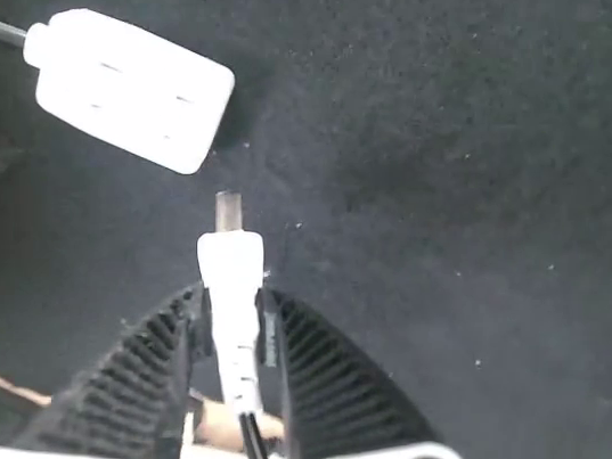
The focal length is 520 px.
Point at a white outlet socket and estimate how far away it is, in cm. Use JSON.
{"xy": [128, 87], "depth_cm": 14.0}
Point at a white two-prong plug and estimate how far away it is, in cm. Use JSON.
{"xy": [233, 265], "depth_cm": 12.9}
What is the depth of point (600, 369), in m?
0.201
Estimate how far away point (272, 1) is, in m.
0.141
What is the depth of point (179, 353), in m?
0.106
